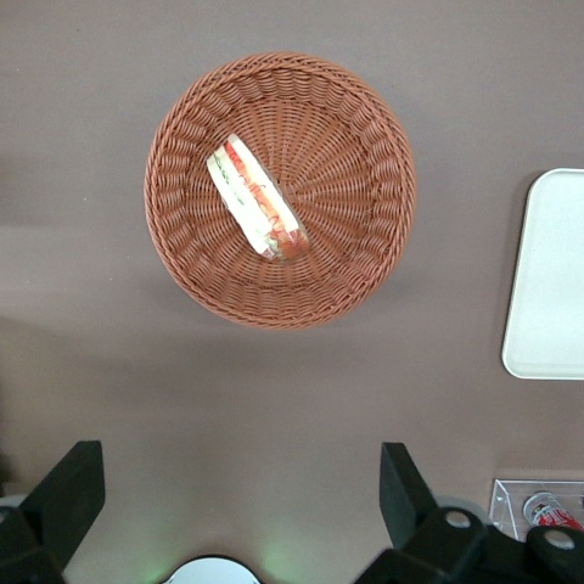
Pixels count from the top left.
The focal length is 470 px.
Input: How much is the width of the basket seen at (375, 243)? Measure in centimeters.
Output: I'd put it at 29.1 cm.
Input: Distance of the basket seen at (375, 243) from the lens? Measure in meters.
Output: That's 0.545 m.
